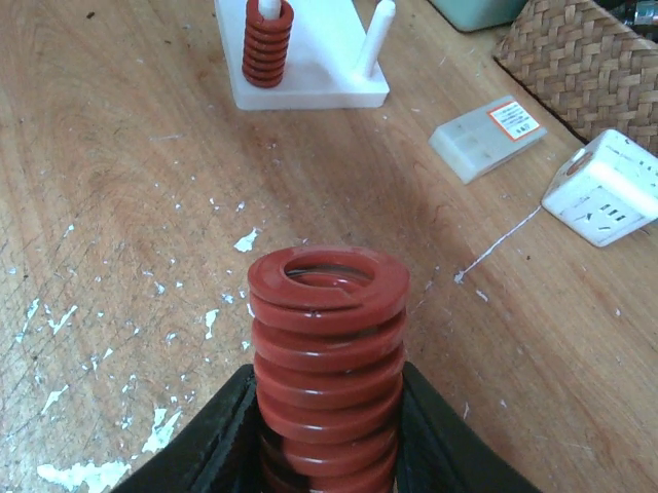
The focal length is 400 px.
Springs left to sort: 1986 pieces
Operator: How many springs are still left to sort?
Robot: 1986 pieces
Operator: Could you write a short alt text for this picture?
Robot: A black gripper holds a red coil spring above a worn wooden surface, with a white peg stand and other items beyond.
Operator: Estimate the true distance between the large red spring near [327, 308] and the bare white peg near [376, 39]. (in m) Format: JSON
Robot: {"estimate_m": 0.274}
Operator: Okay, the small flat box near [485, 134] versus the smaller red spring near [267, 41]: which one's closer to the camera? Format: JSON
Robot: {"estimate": "smaller red spring"}
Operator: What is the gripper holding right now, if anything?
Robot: a red coil spring
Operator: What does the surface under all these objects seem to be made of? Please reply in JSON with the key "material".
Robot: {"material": "wood"}
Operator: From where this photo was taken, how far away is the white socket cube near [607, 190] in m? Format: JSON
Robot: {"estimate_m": 0.271}
